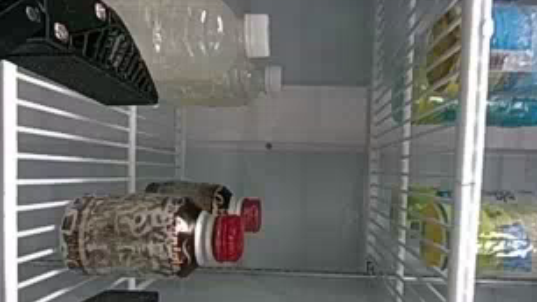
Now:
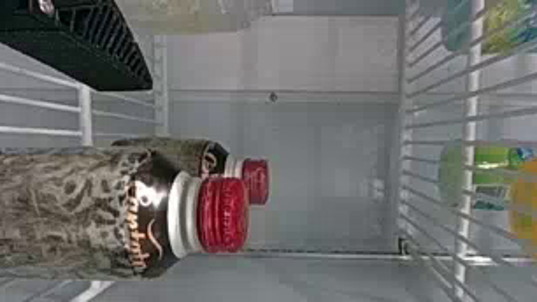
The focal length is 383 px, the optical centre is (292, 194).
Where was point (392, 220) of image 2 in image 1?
[363, 247]
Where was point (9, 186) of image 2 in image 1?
[102, 218]
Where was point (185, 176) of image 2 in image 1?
[205, 214]
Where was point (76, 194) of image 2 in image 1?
[141, 223]
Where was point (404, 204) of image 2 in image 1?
[372, 234]
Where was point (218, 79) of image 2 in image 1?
[226, 132]
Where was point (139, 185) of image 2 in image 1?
[178, 219]
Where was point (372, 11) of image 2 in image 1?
[348, 83]
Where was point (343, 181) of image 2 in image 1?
[324, 214]
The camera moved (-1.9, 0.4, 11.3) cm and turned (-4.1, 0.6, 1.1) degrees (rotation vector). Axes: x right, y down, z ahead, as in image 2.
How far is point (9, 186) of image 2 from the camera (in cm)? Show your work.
In image 1: (102, 218)
Lens distortion: small
Without the rotation = (102, 218) rotated by (4.1, -0.6, -1.1) degrees = (98, 194)
Shift in x = 98 - 9 = 89 px
Pixels from centre = 98 - 292 = -194 px
Depth = (focal length * move right - pixels from centre * move ahead) / shift = (383 * (-1.9) - (-194) * 11.3) / 89 = (-727.7 - (-2192.2)) / 89 = 1464.5 / 89 = 16.5 cm
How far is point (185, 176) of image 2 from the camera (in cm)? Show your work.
In image 1: (205, 214)
Lens distortion: small
Without the rotation = (205, 214) rotated by (4.1, -0.6, -1.1) degrees = (201, 188)
Shift in x = 201 - 185 = 16 px
Pixels from centre = 201 - 292 = -91 px
Depth = (focal length * move right - pixels from centre * move ahead) / shift = (383 * (-1.9) - (-91) * 11.3) / 16 = (-727.7 - (-1028.3)) / 16 = 300.6 / 16 = 18.8 cm
